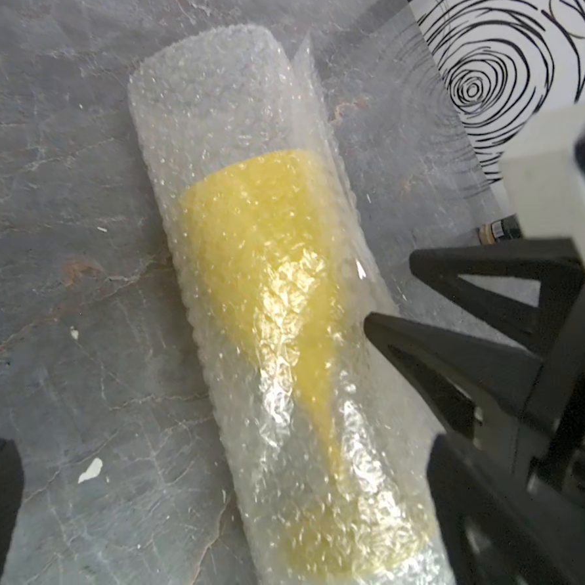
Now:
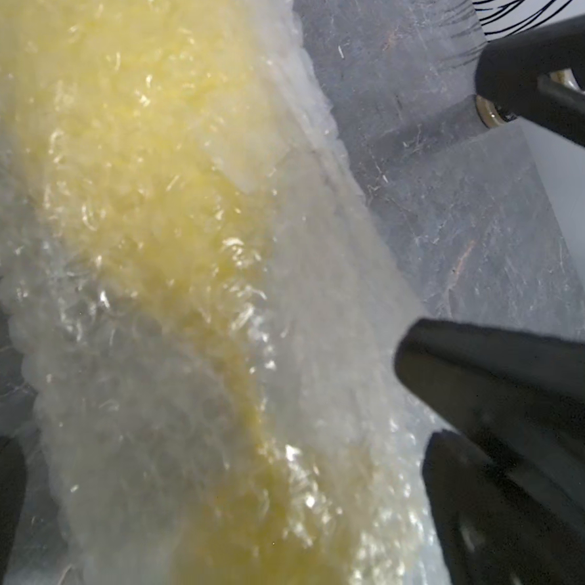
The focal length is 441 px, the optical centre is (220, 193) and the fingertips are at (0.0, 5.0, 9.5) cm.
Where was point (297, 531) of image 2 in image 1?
[366, 513]
